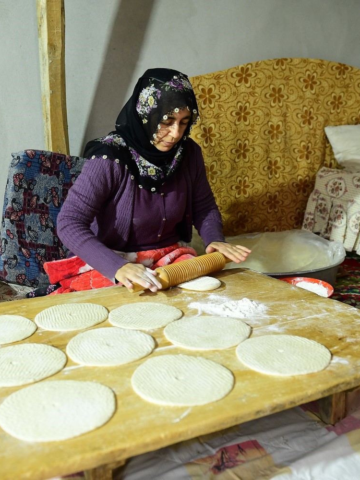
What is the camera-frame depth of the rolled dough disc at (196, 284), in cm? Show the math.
Opposite edges: (179, 287), (219, 280)
Real size across the line of sight ≈ 13.2 cm
Size in the image = √((219 - 179)² + (287 - 280)²) = 41 px
Focal length ≈ 450 px
Depth = focal length × real size / size in the image = 450 × 13.2 / 41 = 144.9 cm
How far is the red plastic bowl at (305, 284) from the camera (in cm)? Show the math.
Opposite edges: (283, 277), (331, 295)
Real size across the line of sight ≈ 23.5 cm
Size in the image = √((331 - 283)² + (295 - 277)²) = 51 px
Depth = focal length × real size / size in the image = 450 × 23.5 / 51 = 207.4 cm
